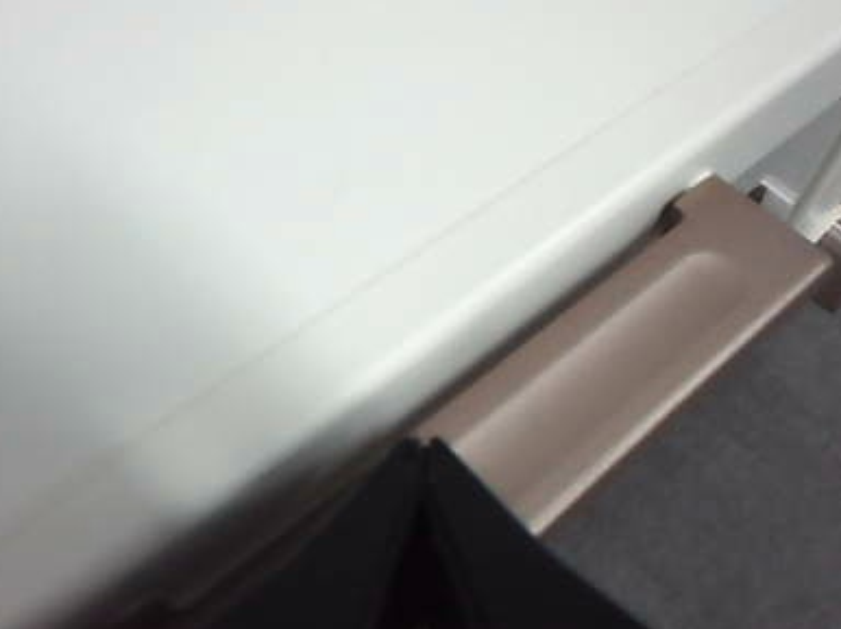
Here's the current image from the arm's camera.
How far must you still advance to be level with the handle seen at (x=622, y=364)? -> Only counting the approach direction, the handle seen at (x=622, y=364) is forward of the fingertip plane by 0.032 meters.
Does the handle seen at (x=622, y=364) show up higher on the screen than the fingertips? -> Yes.
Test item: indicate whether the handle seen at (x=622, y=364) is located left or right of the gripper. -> The side of the gripper that the handle seen at (x=622, y=364) is on is the right.
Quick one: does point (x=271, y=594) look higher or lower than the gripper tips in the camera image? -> Point (x=271, y=594) is lower in the camera image.
